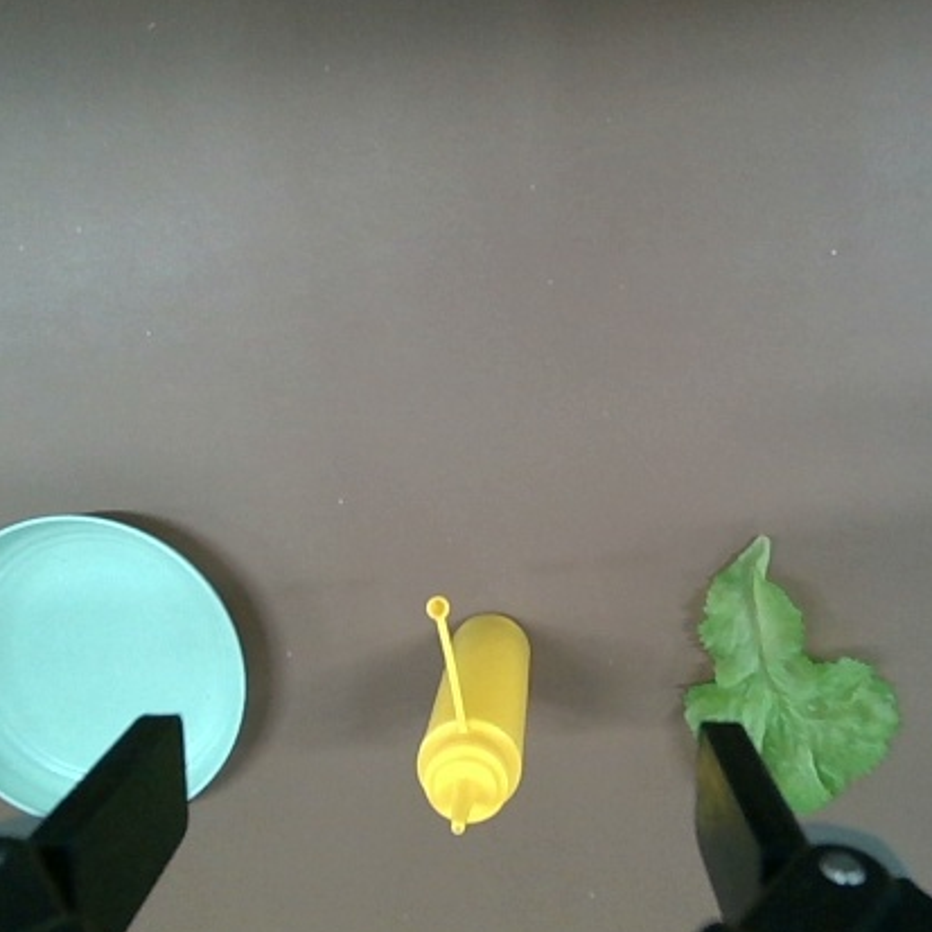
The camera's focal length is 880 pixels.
what's the forward distance to the green lettuce leaf from the fingertips along the gripper's axis
[cm] Number only.
33.3

how far till the fingertips are even with the yellow squeeze bottle
[cm] Number only.
20.7

Sideways adjustment for the green lettuce leaf? [cm] Number only. Count right as positive.
+20.0

